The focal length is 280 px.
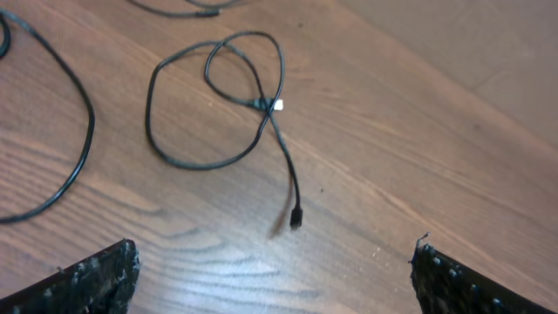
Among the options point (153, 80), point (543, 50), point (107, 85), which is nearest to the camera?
point (107, 85)

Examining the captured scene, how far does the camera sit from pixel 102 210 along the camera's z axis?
25.6 cm

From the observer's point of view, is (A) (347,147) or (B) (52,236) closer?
(B) (52,236)

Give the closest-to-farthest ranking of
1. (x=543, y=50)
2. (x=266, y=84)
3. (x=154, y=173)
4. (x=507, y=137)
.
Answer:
(x=154, y=173) → (x=266, y=84) → (x=543, y=50) → (x=507, y=137)

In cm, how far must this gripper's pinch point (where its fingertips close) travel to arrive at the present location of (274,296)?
20.9

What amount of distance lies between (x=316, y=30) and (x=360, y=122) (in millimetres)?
195

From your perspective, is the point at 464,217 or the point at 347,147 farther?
the point at 464,217

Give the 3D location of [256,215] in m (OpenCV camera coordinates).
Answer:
(-0.025, 0.062, 0.308)

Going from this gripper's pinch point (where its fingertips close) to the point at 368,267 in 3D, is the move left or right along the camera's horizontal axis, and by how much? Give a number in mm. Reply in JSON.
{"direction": "right", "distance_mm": 105}

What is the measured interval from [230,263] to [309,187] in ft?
0.431

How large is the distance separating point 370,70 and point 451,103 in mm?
195

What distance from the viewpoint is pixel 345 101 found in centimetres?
44.7

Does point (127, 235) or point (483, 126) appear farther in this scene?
point (483, 126)

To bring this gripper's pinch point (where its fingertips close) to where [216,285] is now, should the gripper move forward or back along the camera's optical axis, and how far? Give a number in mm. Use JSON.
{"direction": "forward", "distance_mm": 167}

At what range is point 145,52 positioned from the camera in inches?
13.74

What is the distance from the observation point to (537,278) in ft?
1.406

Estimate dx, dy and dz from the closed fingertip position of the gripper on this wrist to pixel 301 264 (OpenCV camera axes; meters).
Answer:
(0.024, 0.080, 0.207)

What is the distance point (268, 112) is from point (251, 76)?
6.6cm

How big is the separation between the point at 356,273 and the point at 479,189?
0.998 feet

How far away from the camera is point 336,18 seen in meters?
0.547

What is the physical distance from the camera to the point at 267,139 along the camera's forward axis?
358 millimetres

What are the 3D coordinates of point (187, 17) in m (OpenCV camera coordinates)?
(-0.131, -0.202, 0.403)

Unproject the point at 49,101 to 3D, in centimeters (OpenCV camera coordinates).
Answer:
(-23.1, -5.6, 28.1)

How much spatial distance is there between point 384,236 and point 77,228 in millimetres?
330

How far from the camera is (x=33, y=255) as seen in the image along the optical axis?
0.734 feet

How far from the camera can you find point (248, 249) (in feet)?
0.947

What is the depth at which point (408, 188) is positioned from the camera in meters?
0.412
